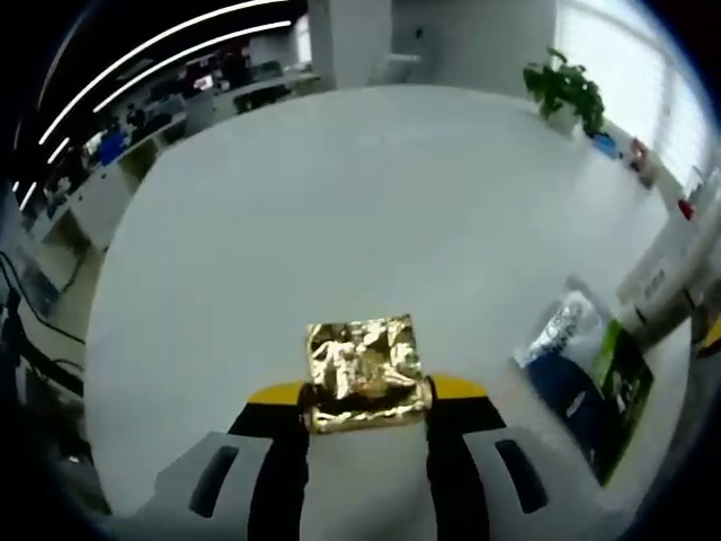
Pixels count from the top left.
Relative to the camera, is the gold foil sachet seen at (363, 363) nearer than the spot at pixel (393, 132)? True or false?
True

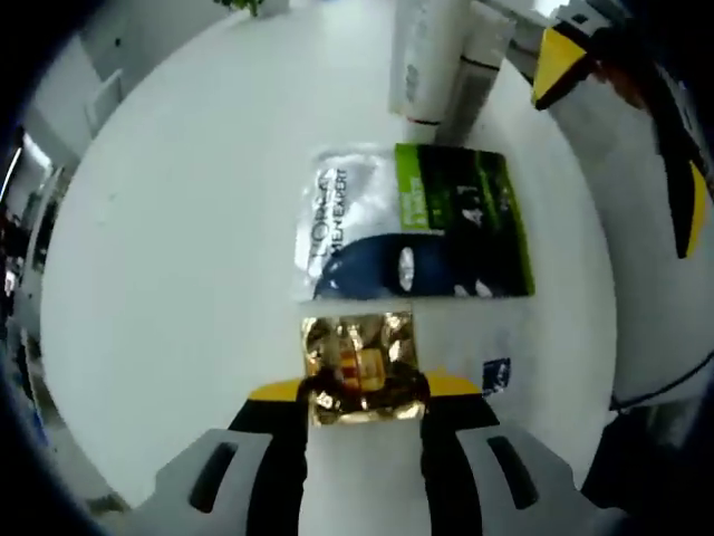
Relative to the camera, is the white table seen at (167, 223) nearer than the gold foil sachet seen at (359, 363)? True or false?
False

